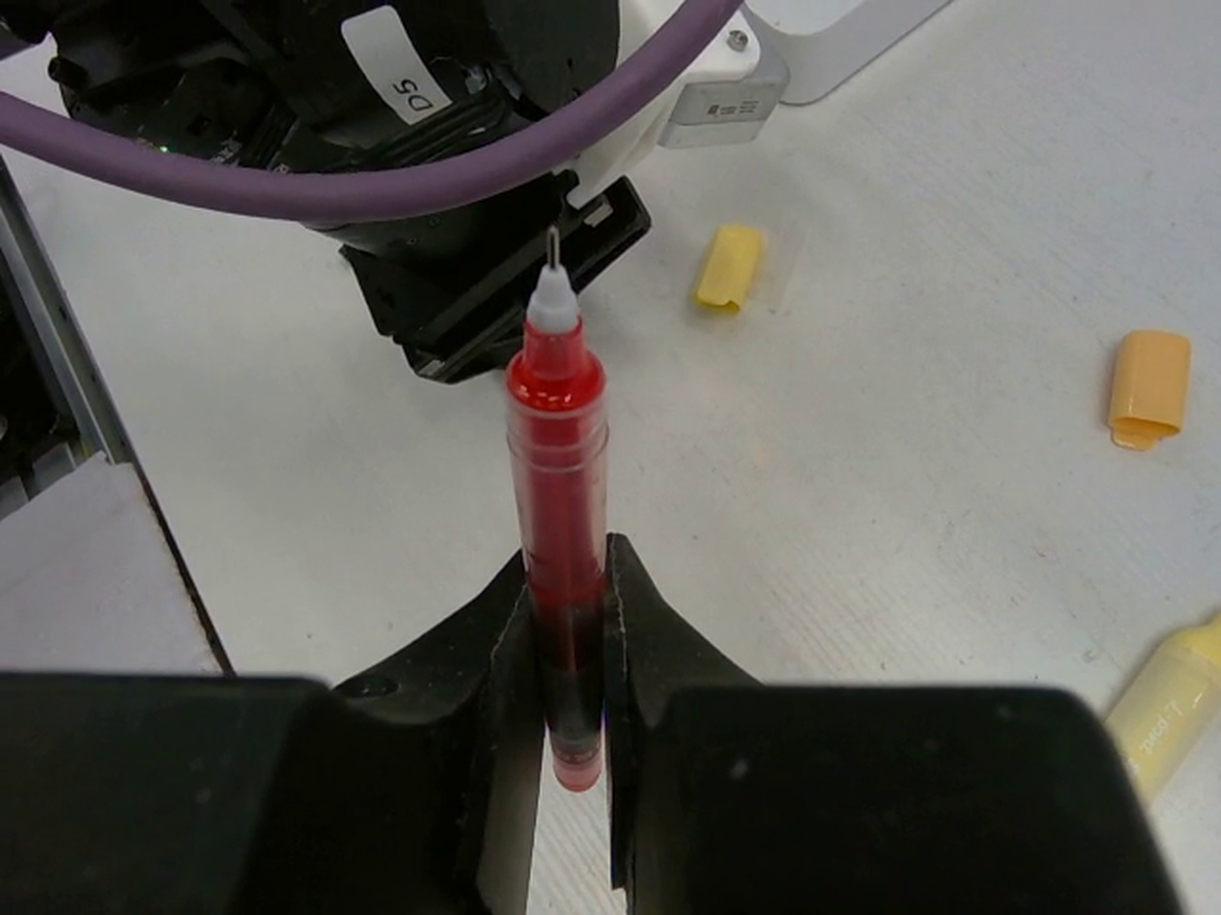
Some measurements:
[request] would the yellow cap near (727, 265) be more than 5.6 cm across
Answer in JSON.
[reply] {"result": false}
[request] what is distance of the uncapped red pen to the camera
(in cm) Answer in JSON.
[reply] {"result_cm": 7.3}
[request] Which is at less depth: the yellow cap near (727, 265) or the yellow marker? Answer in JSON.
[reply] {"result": "yellow marker"}
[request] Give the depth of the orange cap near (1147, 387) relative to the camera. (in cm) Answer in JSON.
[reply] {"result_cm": 28.1}
